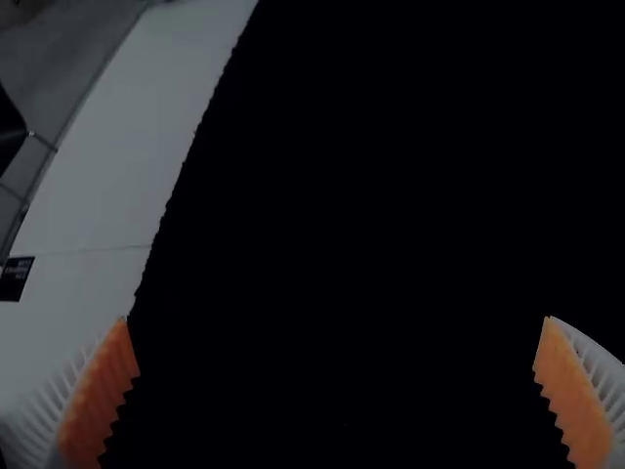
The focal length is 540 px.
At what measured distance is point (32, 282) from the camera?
0.395 meters

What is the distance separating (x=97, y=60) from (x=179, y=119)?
240.4 centimetres

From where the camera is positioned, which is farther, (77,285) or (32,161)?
(32,161)

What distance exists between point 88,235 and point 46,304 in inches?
2.80

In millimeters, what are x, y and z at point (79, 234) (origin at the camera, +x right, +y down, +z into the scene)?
(-225, -8, 414)

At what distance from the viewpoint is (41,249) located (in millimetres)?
418

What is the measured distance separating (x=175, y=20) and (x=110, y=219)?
346 mm

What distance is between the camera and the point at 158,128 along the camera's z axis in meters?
0.471

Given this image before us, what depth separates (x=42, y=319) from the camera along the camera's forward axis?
1.205ft

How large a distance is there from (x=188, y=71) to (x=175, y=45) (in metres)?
0.083

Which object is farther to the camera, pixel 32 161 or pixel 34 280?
pixel 32 161

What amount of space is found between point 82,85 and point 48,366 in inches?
94.03

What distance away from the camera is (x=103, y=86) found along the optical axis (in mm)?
568

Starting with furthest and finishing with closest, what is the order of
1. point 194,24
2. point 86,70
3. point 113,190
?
1. point 86,70
2. point 194,24
3. point 113,190

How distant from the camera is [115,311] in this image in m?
0.354

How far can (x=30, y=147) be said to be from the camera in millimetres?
1920

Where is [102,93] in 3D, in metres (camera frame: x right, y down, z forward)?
(-0.283, -0.179, 0.557)

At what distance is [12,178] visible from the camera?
69.29 inches

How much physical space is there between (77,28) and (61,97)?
937 millimetres

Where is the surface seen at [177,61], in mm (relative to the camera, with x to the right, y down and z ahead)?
(-182, -204, 544)

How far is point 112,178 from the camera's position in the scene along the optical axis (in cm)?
44.6

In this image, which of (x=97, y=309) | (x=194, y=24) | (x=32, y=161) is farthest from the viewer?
(x=32, y=161)

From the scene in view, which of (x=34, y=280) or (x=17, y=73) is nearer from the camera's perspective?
(x=34, y=280)
